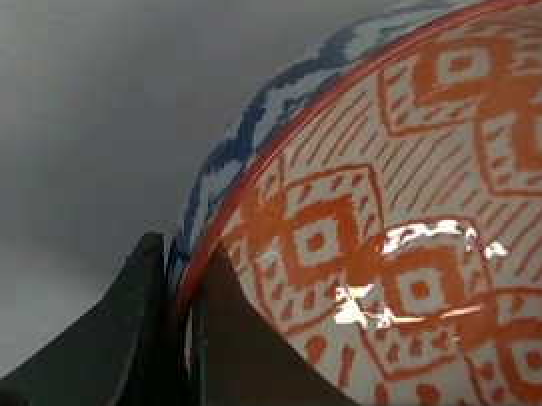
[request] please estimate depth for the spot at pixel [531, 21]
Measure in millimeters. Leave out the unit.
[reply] 140
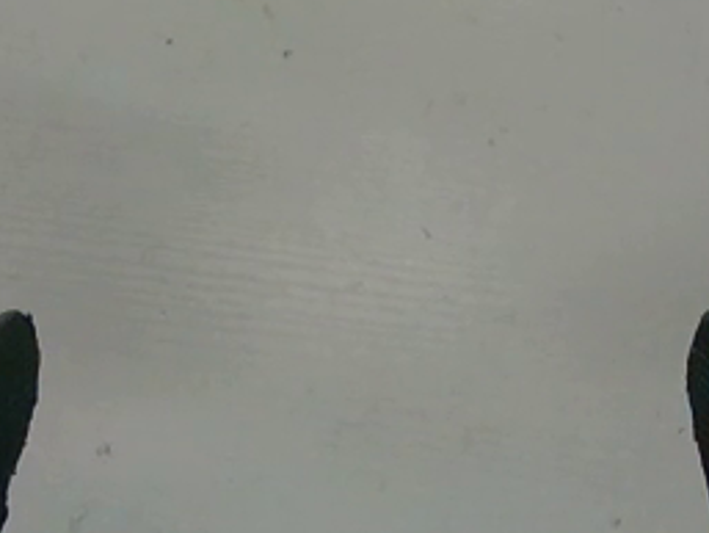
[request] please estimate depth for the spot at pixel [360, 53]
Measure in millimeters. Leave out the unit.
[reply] 367
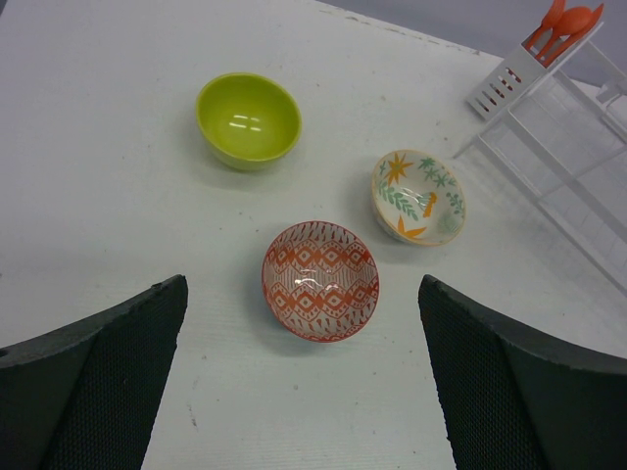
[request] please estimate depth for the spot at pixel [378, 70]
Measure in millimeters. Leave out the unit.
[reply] 563
